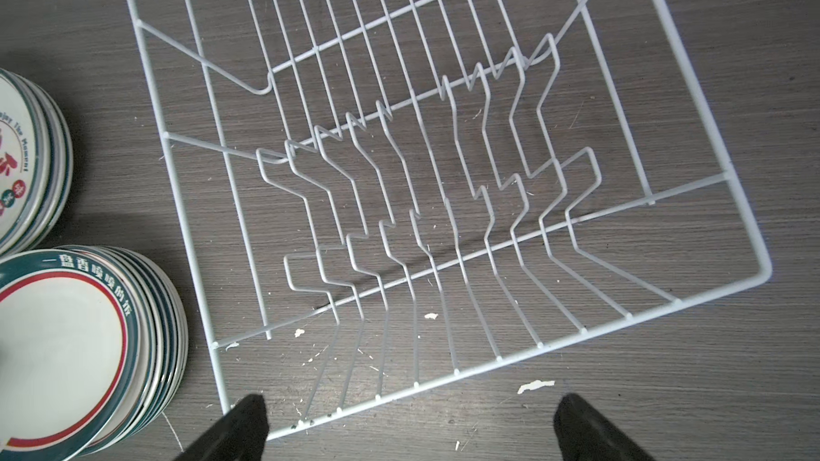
Prompt: What's the sideways correction so the jaws line up with the dish rack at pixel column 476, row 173 (inches)?
Response: right 2.2 in

Prompt: How far above or below the gripper's pointing line does the dish rack sit in the in-hand camera (inches)?
Response: up 0.3 in

Prompt: How far should I advance the hand so its fingertips are level with the dish rack (inches)?
Response: ~8.9 in

